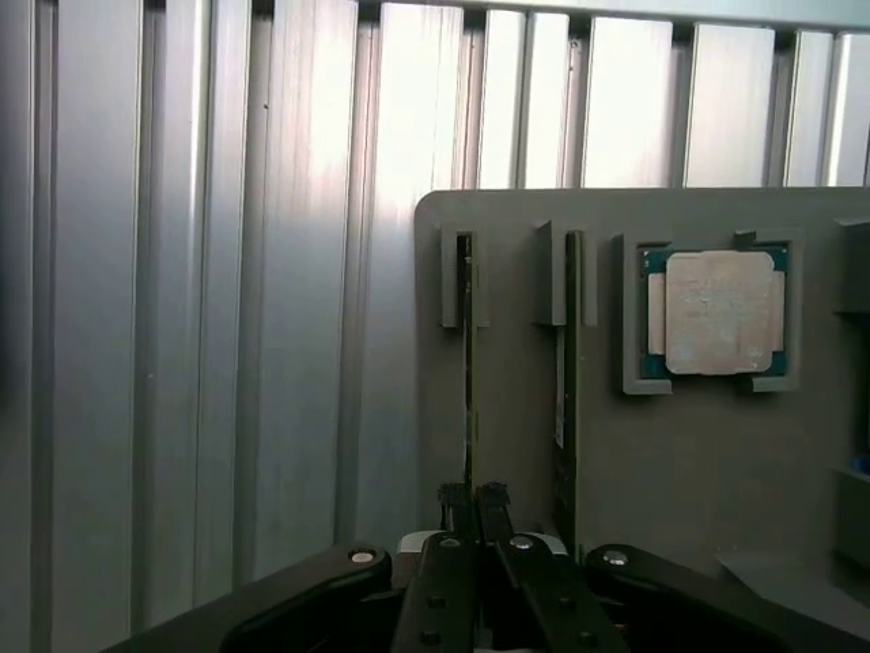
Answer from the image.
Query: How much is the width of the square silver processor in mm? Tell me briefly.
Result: 42 millimeters
